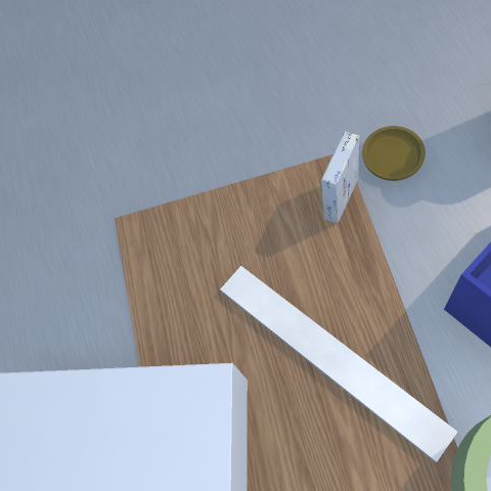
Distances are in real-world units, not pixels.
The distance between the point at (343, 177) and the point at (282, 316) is 0.11 meters.
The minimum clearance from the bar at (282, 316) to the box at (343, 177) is 0.07 meters.
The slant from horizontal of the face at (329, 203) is 90°.
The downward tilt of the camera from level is 65°.
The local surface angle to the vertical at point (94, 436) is 90°.
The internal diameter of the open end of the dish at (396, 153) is 0.05 meters.
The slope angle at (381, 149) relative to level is 0°.
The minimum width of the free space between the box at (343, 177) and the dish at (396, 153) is 0.01 meters.
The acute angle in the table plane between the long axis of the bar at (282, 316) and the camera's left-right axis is 41°.
